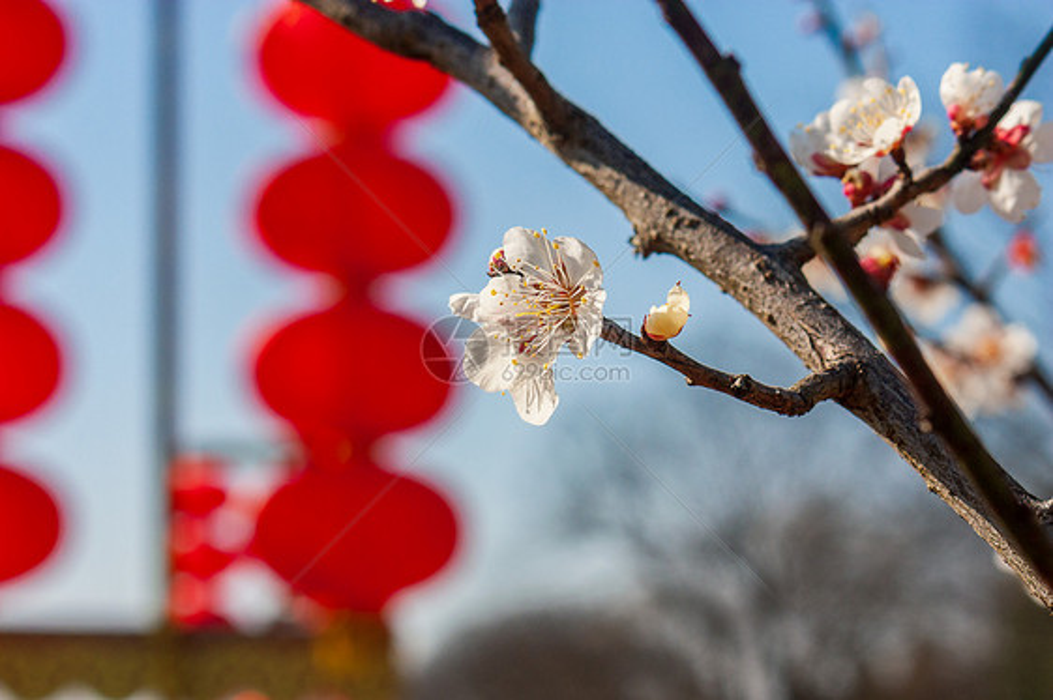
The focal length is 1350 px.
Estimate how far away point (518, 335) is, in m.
0.241
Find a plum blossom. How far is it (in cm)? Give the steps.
Pixel: (531, 317)
Edges: (506, 392), (561, 236)
Size in pixels = sqrt((561 - 506)**2 + (392 - 236)**2) = 165 px
Real size ~ 2.9 cm
Depth = focal length * real size / size in pixels = 1350 * 2.9 / 165 = 23.7 cm
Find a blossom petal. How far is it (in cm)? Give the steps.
Pixel: (589, 324)
Edges: (576, 354), (600, 291)
Size in pixels = sqrt((600 - 576)**2 + (354 - 291)**2) = 67 px
Real size ~ 1.1 cm
Depth = focal length * real size / size in pixels = 1350 * 1.1 / 67 = 22.2 cm
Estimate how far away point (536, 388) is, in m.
0.234
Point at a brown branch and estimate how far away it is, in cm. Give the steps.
Pixel: (742, 382)
Edges: (602, 337), (845, 395)
Size in pixels = sqrt((845 - 602)**2 + (395 - 337)**2) = 250 px
Real size ~ 3.9 cm
Depth = focal length * real size / size in pixels = 1350 * 3.9 / 250 = 21.1 cm
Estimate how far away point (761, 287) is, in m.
0.242
